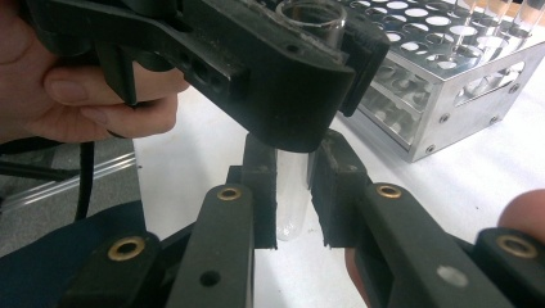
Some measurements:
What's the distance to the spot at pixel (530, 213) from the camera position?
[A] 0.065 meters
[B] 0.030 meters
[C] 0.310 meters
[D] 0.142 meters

A

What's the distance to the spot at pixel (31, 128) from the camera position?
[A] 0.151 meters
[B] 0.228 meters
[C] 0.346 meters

A

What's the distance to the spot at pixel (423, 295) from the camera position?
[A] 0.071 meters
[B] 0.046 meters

B

